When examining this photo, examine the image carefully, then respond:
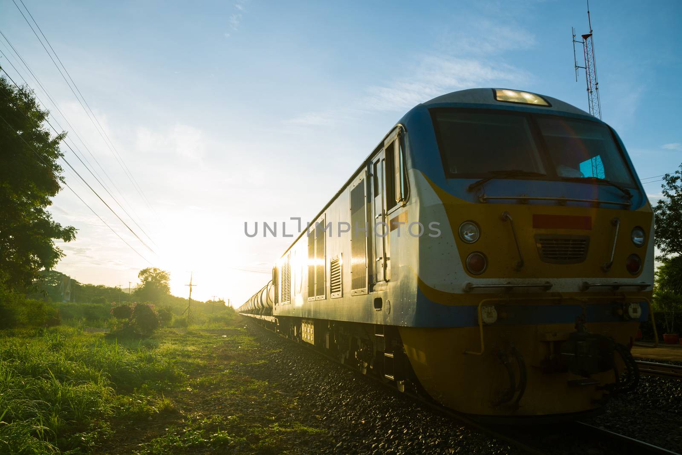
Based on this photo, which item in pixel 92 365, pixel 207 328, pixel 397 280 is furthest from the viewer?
pixel 207 328

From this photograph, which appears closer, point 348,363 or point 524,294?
point 524,294

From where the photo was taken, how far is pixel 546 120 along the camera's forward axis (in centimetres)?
486

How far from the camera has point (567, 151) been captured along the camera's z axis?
4746 mm

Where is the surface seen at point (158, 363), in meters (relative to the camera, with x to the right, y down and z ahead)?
(-4.13, 3.07, 9.70)

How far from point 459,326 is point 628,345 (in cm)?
202

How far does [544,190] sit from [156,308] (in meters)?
32.3

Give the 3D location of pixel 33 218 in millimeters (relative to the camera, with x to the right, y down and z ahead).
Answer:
(-15391, -449, 21484)

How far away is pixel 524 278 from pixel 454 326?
2.63 feet

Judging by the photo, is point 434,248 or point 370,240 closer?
point 434,248

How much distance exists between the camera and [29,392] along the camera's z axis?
5.91m

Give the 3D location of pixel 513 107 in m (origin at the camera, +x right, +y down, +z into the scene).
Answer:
(1.95, -1.36, 4.86)

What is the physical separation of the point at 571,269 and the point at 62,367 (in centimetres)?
807

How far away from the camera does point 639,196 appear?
460 cm

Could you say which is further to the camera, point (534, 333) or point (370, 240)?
point (370, 240)

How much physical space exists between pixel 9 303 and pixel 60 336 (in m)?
11.9

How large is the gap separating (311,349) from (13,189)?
16704mm

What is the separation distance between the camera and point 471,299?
3.90m

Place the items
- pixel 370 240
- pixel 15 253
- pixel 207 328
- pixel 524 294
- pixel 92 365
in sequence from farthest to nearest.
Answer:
1. pixel 207 328
2. pixel 15 253
3. pixel 92 365
4. pixel 370 240
5. pixel 524 294

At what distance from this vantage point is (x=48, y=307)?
30328mm

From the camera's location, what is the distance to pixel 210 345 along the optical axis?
17.7 metres

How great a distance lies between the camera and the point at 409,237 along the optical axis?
14.2ft

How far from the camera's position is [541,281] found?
3.98 meters
